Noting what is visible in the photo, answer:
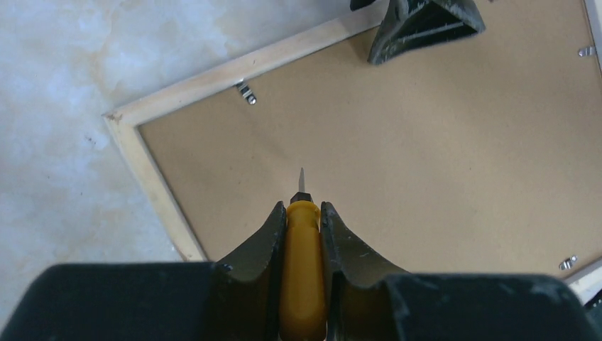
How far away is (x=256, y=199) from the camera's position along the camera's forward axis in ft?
0.841

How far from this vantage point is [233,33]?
0.244 metres

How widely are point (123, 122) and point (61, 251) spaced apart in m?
0.117

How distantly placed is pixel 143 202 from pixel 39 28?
145 mm

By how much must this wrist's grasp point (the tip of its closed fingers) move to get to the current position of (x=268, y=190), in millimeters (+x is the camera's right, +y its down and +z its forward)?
(-31, -2, 107)

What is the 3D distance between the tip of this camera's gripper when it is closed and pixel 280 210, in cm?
2.0

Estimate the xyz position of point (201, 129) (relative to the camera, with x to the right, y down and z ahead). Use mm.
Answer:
(-81, -32, 239)

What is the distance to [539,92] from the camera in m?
0.290

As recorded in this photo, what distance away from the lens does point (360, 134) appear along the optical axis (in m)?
0.262

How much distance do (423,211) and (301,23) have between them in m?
0.196

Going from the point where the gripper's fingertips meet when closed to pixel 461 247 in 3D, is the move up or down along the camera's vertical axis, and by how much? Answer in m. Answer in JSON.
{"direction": "down", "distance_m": 0.055}

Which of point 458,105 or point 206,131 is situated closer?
point 206,131

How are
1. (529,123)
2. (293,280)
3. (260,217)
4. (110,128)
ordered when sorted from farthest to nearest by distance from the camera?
(529,123)
(260,217)
(110,128)
(293,280)

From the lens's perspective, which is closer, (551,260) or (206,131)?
(206,131)

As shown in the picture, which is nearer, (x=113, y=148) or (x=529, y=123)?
(x=113, y=148)

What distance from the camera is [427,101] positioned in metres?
0.269

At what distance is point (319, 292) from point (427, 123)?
0.224 metres

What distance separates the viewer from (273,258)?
90 mm

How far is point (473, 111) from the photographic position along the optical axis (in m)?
0.278

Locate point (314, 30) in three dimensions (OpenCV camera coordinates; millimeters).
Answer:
(6, -109, 237)

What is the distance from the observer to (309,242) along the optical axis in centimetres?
10.7

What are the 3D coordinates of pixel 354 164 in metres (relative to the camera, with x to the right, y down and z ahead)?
(0.042, -0.005, 0.264)

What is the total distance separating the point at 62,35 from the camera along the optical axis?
0.223 metres

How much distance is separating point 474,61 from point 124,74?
0.294 m

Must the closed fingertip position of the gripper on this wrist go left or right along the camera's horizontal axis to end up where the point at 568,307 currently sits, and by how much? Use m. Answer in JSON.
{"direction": "right", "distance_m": 0.027}

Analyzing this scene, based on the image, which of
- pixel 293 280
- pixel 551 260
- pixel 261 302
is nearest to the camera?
pixel 261 302

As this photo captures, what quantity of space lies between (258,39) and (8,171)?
0.213 metres
